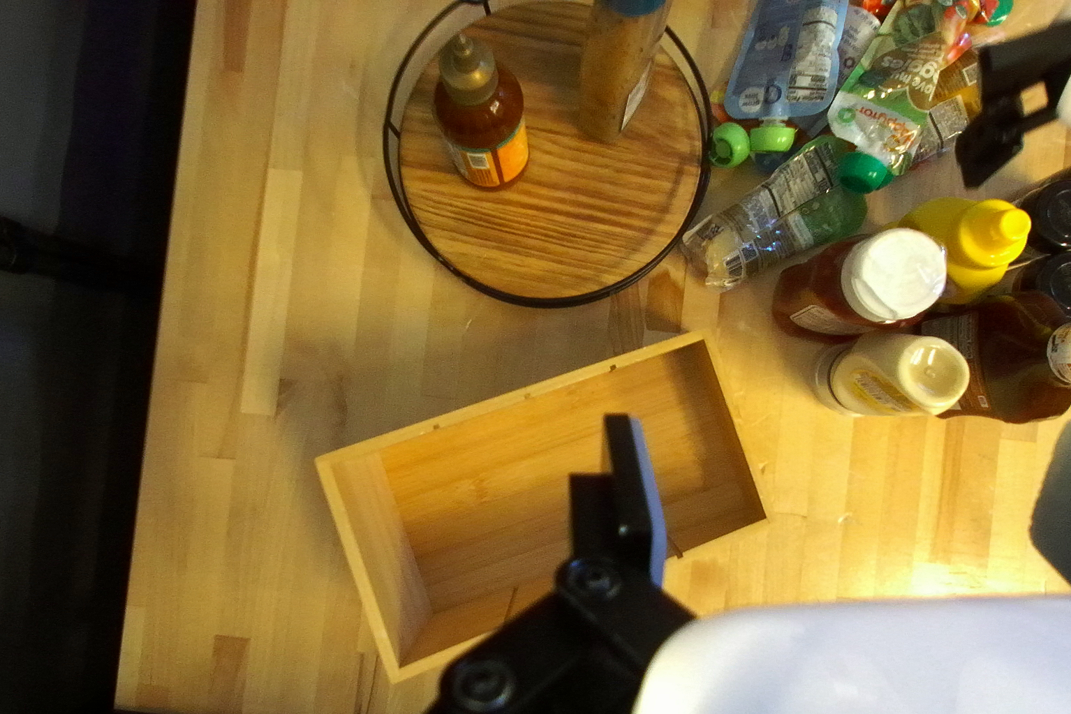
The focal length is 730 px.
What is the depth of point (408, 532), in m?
0.56
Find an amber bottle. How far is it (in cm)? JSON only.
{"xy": [484, 120], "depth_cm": 43.4}
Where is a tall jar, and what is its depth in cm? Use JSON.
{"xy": [617, 62], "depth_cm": 42.1}
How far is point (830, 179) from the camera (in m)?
0.54
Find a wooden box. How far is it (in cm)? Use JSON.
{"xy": [542, 462], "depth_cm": 56.4}
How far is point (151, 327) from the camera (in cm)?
80.3
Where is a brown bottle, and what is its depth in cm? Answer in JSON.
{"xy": [1009, 357], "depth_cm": 44.8}
